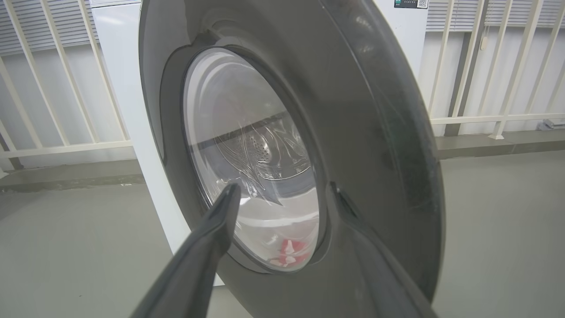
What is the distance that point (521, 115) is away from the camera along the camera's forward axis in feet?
4.81

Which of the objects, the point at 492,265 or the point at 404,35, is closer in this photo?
the point at 404,35

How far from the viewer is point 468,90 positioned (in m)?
1.45

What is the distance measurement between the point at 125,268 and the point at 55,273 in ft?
0.84

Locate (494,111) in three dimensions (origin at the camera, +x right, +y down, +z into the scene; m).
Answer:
(1.534, -0.429, 1.499)

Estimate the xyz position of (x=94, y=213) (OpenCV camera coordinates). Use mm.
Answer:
(-922, 215, 1010)

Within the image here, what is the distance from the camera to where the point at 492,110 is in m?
1.50

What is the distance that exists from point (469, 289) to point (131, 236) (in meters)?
1.26

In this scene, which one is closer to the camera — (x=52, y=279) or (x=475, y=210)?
(x=52, y=279)

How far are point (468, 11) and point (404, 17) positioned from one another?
1.40 meters

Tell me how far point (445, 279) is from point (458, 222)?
39.6cm

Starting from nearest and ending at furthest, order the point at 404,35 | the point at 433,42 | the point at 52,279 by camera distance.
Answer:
the point at 404,35 → the point at 52,279 → the point at 433,42

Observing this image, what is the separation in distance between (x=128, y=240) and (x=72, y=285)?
0.23m

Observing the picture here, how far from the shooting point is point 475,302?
24.78 inches

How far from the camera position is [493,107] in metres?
1.49

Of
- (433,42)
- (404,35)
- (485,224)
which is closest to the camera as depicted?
(404,35)

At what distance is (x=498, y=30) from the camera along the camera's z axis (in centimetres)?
128.1

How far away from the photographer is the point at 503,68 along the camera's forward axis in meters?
1.38

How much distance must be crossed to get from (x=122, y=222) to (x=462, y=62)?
2207 millimetres

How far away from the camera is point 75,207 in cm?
106.0

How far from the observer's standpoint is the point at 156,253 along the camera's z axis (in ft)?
2.65

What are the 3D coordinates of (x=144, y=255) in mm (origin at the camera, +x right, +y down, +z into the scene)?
(-530, 325, 799)
